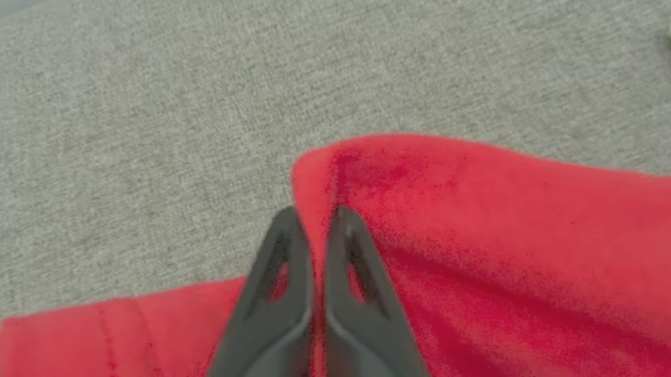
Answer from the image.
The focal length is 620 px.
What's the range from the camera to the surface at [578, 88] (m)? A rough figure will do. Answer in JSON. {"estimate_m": 0.17}
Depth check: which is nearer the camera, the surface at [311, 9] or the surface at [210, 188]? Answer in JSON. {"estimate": "surface at [210, 188]"}
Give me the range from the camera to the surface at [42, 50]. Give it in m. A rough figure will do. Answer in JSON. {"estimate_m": 0.20}
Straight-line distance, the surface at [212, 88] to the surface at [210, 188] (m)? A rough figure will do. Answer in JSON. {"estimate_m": 0.03}
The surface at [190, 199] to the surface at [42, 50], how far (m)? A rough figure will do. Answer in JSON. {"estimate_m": 0.09}
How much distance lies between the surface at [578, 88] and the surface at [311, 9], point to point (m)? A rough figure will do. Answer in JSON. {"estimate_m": 0.08}
